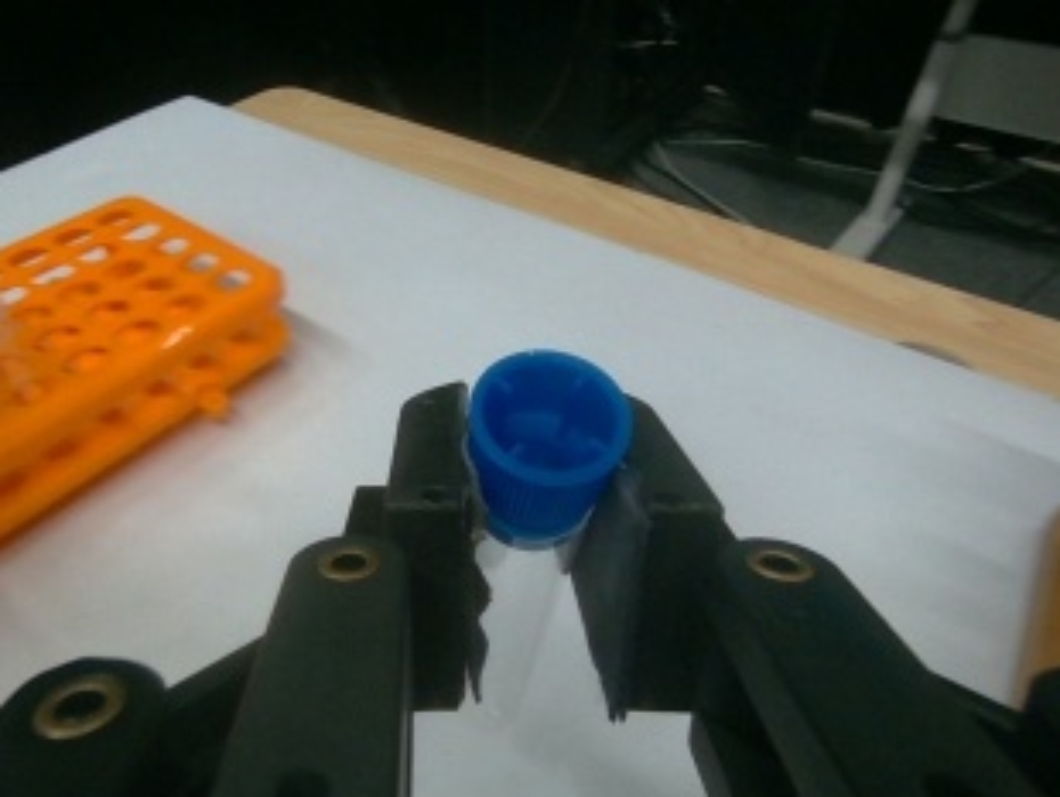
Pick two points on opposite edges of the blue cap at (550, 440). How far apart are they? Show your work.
Real size: about 2.2 cm
Edge pixels: (550, 354), (550, 542)
Size in pixels = 542 - 354 = 188 px
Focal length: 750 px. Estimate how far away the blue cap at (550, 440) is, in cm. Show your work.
Depth = focal length * real size / size in pixels = 750 * 2.2 / 188 = 8.8 cm
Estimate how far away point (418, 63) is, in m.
1.56
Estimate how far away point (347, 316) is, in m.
0.38
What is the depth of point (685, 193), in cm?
171.3
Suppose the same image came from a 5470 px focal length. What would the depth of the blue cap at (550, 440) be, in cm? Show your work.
Depth = focal length * real size / size in pixels = 5470 * 2.2 / 188 = 64.0 cm
